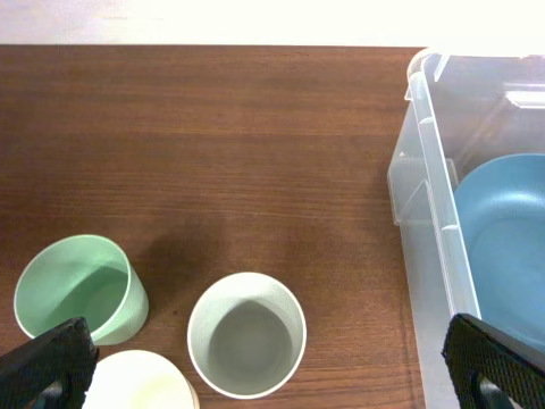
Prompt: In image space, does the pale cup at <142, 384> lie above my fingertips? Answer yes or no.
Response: No.

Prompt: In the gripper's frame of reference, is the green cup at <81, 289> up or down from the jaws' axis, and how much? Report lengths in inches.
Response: Down: 5.1 inches.

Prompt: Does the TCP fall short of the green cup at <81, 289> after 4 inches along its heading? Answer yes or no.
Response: Yes.

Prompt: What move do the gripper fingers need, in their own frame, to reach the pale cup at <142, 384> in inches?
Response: Left: 3.9 inches, down: 6.9 inches, forward: 4.8 inches.

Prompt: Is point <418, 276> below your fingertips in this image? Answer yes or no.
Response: No.

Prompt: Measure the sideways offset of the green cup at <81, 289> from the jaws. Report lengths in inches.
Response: Left: 6.4 inches.

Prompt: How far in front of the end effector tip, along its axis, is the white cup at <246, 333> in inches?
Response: About 6.4 inches.

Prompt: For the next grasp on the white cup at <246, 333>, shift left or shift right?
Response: Left.

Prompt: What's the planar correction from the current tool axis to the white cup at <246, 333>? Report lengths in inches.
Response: Left: 0.8 inches, down: 6.5 inches.

